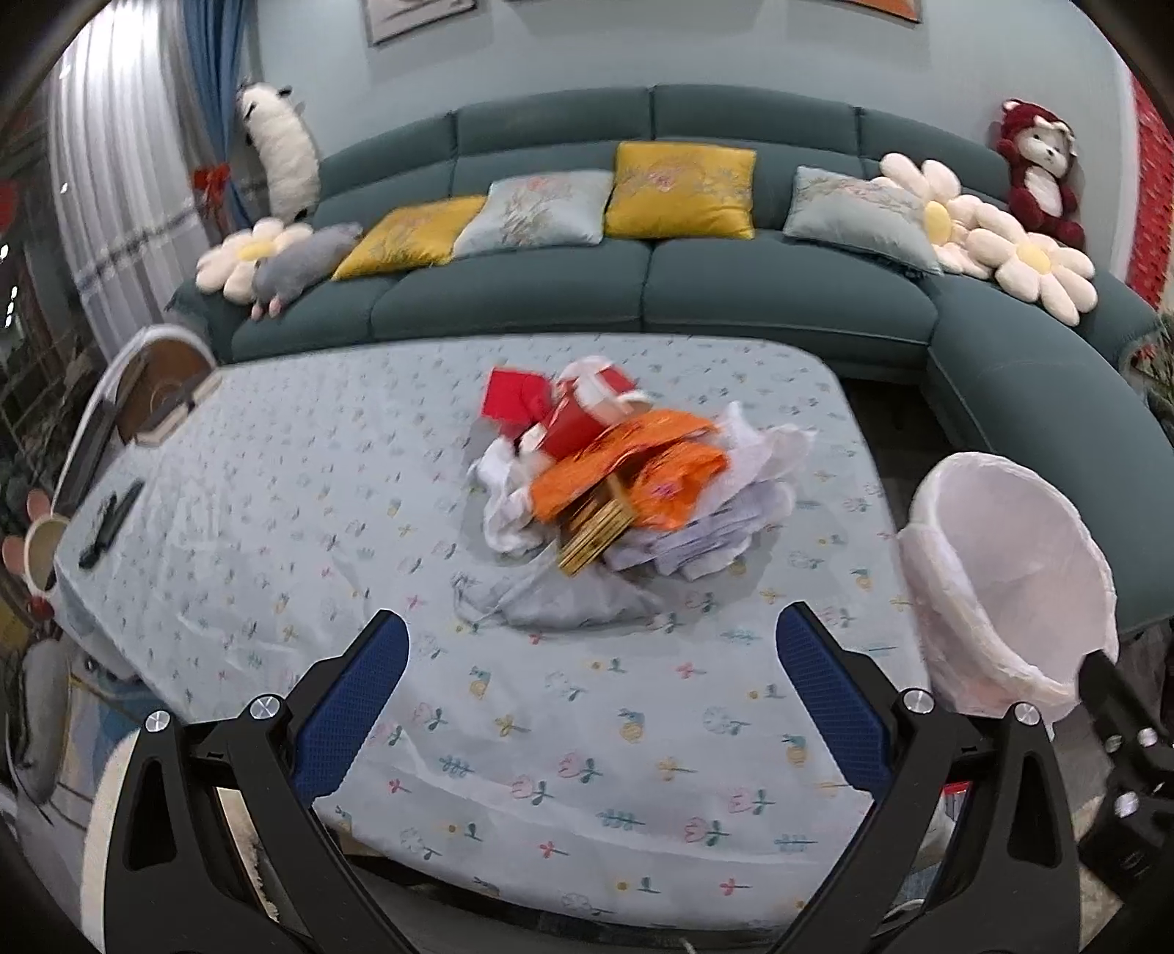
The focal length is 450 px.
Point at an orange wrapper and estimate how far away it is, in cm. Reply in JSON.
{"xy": [646, 432], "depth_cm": 33.0}
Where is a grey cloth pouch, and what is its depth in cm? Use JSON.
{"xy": [540, 597], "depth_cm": 28.8}
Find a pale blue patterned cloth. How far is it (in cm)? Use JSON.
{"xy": [629, 773], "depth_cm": 20.9}
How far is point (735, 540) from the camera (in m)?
0.29
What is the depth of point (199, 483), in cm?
44.8
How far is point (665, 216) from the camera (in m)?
1.03
